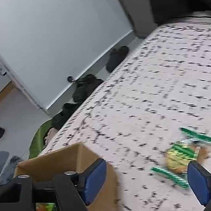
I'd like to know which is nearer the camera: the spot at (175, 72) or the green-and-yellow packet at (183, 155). The green-and-yellow packet at (183, 155)
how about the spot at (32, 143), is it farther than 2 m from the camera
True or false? False
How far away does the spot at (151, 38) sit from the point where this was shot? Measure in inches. 21.5 in
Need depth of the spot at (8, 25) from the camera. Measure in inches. 44.9 in
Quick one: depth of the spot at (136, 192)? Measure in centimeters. 29.0 cm
